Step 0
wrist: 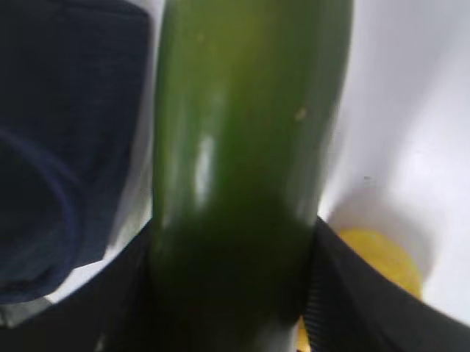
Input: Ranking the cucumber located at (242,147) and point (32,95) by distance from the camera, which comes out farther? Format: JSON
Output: {"result": "point (32,95)"}
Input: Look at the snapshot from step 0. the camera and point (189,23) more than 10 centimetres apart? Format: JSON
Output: {"result": false}
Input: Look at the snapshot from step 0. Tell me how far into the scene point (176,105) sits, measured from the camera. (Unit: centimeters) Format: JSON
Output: {"result_cm": 7.2}
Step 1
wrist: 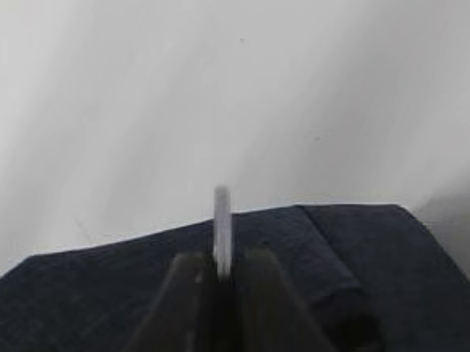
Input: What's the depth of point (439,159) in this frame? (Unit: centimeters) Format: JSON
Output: {"result_cm": 30.3}
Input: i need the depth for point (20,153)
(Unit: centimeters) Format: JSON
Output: {"result_cm": 59.3}
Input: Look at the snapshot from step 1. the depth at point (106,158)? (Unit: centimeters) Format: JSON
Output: {"result_cm": 49.4}
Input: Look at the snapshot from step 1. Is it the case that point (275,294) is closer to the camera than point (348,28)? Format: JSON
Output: {"result": true}
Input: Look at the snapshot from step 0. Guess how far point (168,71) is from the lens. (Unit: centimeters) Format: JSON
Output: {"result_cm": 7.2}
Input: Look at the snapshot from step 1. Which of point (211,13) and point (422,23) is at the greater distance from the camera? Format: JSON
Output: {"result": "point (211,13)"}
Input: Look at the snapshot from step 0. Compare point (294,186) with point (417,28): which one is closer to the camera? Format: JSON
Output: {"result": "point (294,186)"}
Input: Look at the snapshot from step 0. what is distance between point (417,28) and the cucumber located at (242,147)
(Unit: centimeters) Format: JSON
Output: {"result_cm": 18.3}
